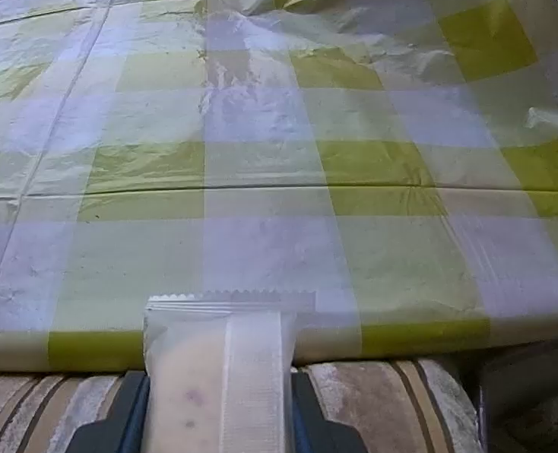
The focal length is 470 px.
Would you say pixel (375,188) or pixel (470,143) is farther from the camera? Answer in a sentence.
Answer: Pixel (470,143) is further.
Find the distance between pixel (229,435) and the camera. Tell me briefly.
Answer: Somewhere near 9.8 cm.
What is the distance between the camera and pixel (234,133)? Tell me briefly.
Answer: Approximately 23.9 cm.
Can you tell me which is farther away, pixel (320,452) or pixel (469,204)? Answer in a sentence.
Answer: Pixel (469,204) is further.
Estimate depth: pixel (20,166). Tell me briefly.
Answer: 21.2 cm or so.
